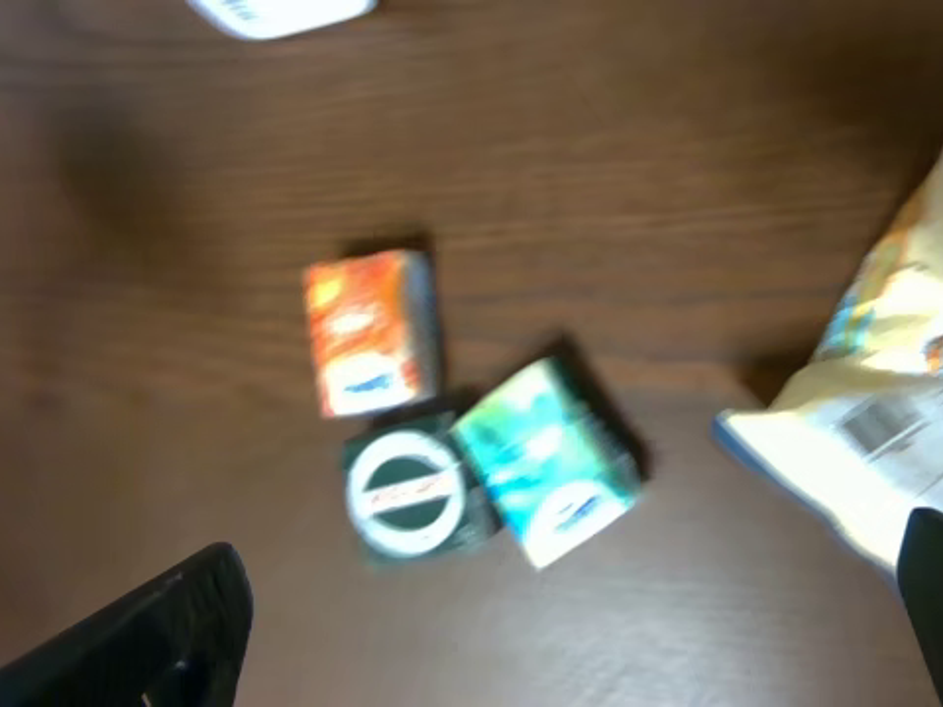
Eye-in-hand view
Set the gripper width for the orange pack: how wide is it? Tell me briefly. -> About 2.3 in.
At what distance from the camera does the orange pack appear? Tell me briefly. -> 11.7 in.
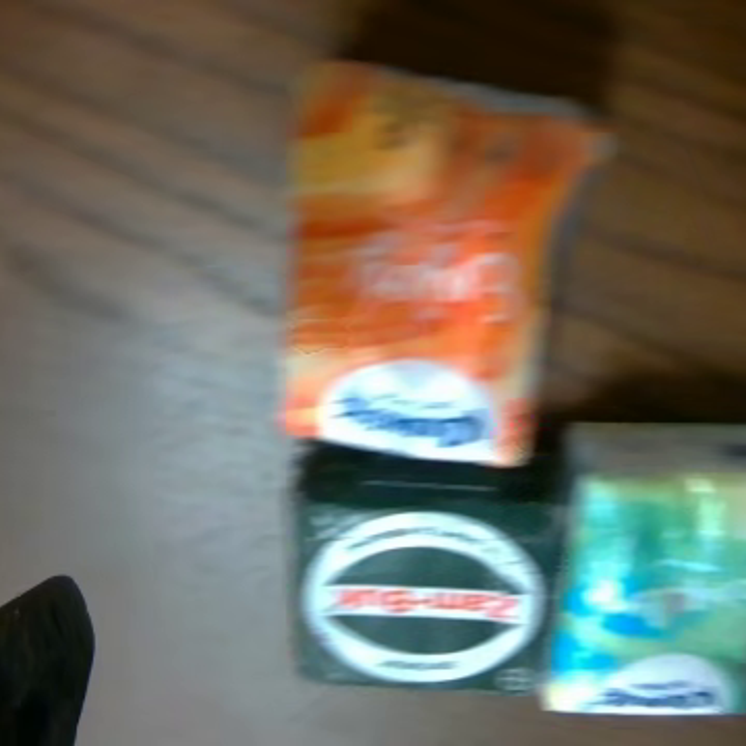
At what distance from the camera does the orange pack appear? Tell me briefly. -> 4.5 in.
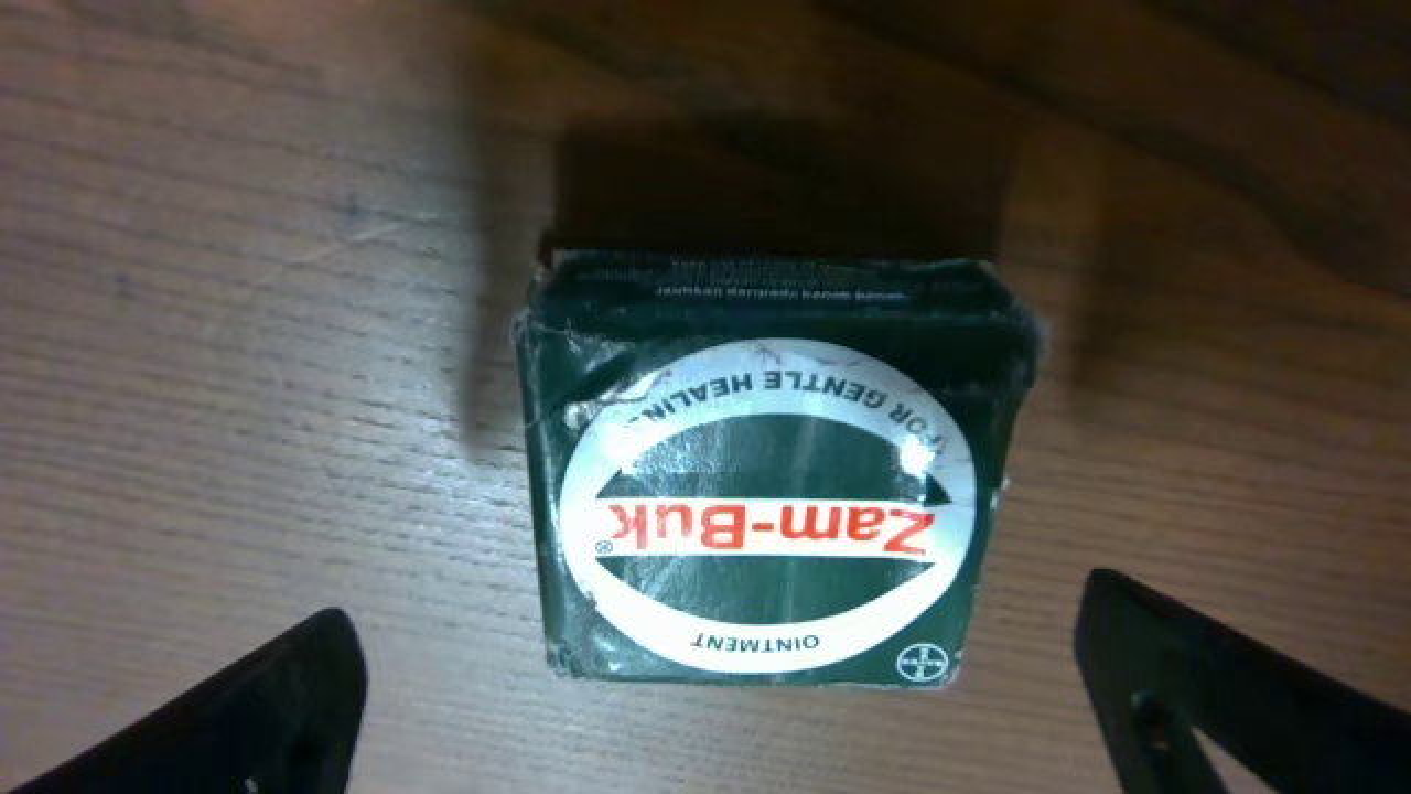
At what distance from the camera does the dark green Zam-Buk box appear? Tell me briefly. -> 3.4 in.
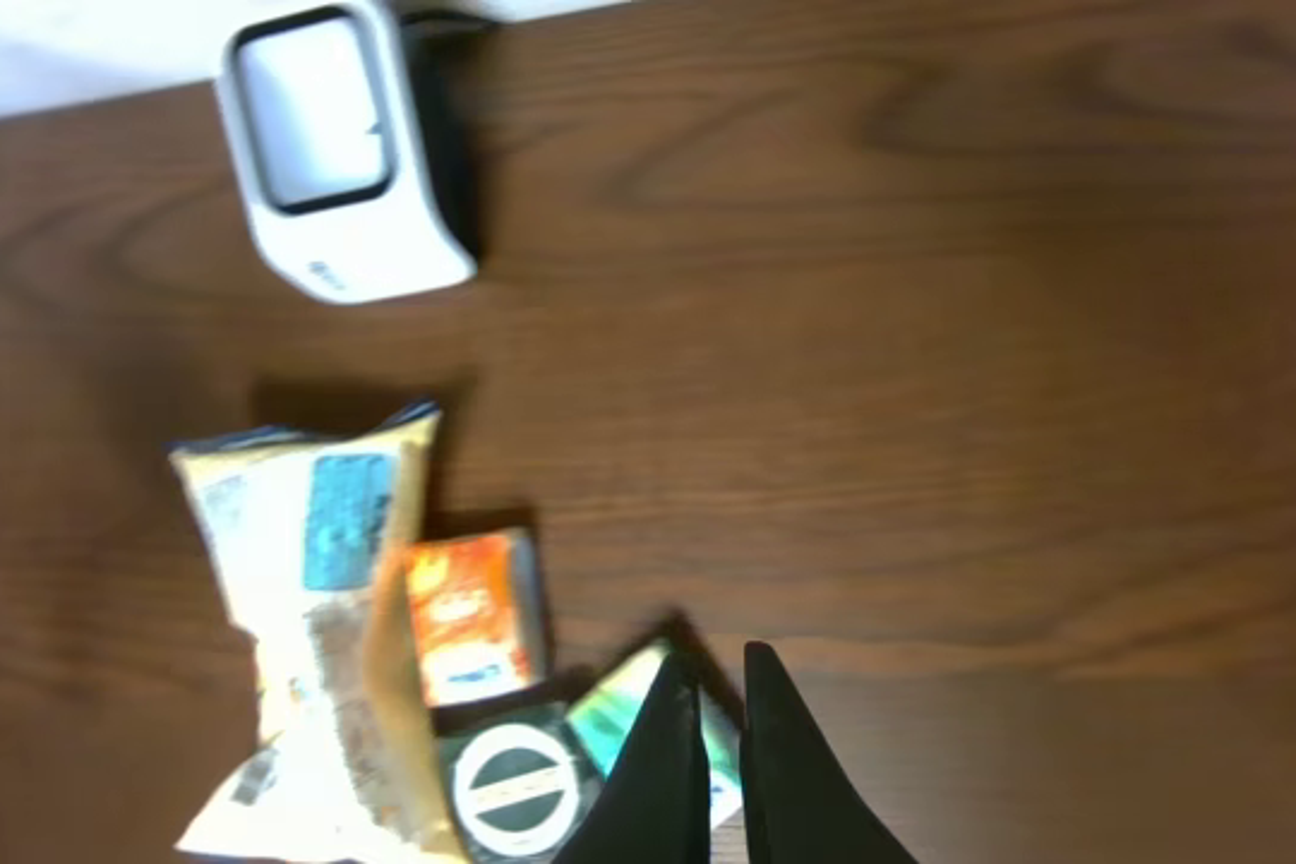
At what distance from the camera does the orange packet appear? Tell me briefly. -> 13.9 in.
